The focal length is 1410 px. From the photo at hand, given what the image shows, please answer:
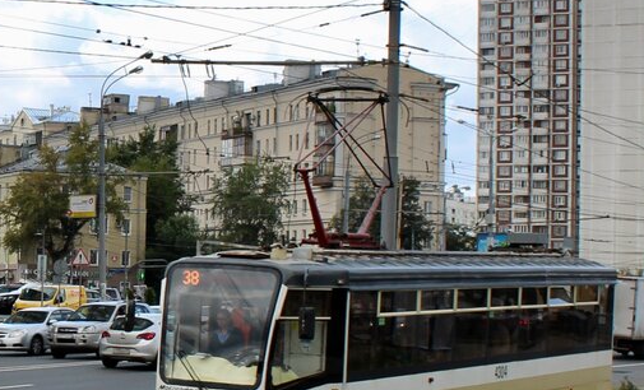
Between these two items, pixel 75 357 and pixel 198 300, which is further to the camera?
pixel 75 357

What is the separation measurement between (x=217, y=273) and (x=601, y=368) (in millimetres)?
8090

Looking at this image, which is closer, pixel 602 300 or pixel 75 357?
pixel 602 300

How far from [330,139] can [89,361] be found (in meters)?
18.1

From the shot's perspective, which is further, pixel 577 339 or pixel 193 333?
pixel 577 339

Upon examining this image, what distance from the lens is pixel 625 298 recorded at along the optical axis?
43898 mm

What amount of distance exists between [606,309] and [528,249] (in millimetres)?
1554

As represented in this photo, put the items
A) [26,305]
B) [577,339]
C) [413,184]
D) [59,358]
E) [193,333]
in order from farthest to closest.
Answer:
[413,184] → [26,305] → [59,358] → [577,339] → [193,333]

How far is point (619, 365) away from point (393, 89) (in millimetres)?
22553

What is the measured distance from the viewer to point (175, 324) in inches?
580

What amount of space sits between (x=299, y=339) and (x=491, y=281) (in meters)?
4.05

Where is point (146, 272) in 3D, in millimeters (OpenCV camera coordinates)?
(-8862, 3888, 70843)

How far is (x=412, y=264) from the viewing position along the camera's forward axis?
16235 millimetres

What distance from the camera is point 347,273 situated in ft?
48.7

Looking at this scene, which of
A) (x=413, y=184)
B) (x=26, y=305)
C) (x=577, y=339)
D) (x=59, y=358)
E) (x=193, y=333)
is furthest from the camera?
(x=413, y=184)

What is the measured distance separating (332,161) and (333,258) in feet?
178

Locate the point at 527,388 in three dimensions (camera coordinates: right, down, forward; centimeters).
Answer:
(270, 254, 1855)

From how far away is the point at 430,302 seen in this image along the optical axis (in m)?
16.3

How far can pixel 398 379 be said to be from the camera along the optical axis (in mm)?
15647

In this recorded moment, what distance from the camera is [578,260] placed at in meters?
21.0

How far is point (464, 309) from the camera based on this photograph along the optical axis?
17.0 metres

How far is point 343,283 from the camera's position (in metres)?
14.8

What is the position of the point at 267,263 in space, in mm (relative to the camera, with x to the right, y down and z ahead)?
(-564, 702, 14474)
